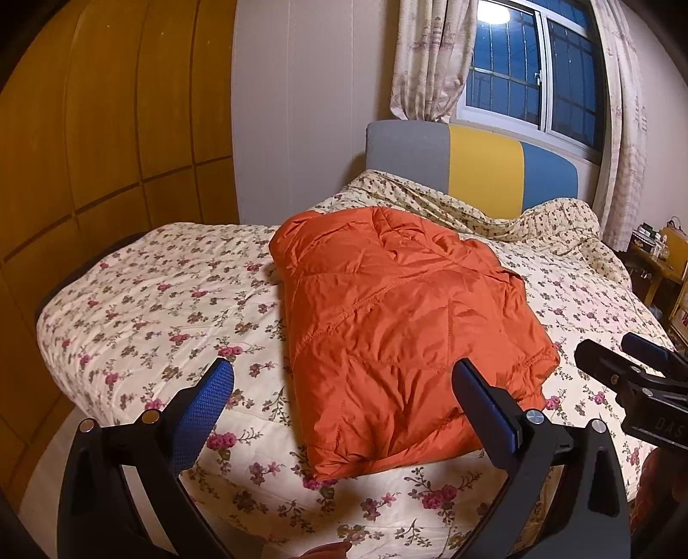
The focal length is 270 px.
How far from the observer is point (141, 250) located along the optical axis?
0.569 m

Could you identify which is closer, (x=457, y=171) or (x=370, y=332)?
(x=370, y=332)

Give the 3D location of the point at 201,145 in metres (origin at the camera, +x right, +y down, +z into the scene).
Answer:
(-0.819, -0.817, 1.212)

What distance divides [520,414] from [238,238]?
629 millimetres

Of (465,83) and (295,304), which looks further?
(465,83)

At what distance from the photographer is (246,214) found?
1762mm

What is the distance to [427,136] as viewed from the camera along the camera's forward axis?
1.005 metres

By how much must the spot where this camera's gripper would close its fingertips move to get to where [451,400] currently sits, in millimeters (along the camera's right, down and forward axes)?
(73, 42, 28)

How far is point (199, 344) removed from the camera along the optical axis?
0.307 meters

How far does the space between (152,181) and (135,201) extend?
0.136 m

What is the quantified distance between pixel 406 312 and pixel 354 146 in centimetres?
141.3

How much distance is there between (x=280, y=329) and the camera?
33.5 cm

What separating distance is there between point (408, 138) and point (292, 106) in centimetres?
77.4

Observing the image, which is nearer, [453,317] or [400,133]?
[453,317]

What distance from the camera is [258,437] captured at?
0.693ft

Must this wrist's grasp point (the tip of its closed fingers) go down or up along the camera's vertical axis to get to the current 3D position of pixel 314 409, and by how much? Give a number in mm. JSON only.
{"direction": "down", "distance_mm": 56}

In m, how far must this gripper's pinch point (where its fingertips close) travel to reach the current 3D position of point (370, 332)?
0.080

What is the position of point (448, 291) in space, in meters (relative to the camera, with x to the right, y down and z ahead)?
(0.094, 0.003, 0.229)

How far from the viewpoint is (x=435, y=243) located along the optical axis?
12.57 inches

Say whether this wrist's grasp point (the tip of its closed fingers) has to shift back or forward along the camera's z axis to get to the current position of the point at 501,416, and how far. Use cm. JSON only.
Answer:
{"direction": "back", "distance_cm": 6.3}

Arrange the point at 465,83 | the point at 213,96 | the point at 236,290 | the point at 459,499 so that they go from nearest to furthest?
1. the point at 459,499
2. the point at 236,290
3. the point at 465,83
4. the point at 213,96

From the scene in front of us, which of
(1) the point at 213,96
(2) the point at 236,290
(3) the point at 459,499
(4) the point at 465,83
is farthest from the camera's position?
(1) the point at 213,96

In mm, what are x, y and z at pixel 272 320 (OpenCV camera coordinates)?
(-96, 44, 349)

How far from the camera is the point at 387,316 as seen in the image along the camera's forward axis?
0.213m

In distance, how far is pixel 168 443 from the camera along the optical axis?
5.6 cm

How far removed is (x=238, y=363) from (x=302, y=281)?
121mm

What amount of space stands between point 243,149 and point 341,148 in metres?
0.670
